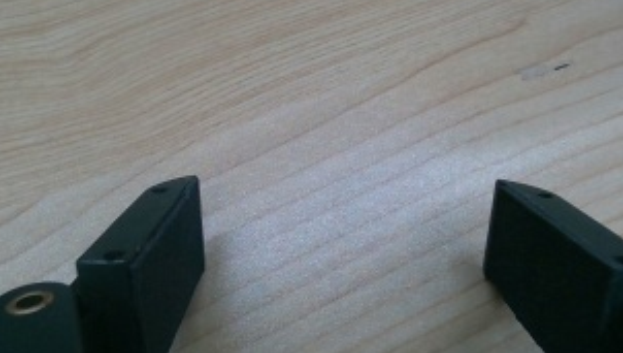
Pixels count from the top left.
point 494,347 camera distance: 10 cm
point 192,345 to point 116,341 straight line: 4 cm
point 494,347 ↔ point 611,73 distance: 10 cm
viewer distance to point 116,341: 6 cm
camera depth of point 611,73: 14 cm
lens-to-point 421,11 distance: 15 cm
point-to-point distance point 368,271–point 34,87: 11 cm
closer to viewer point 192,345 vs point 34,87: Point 192,345
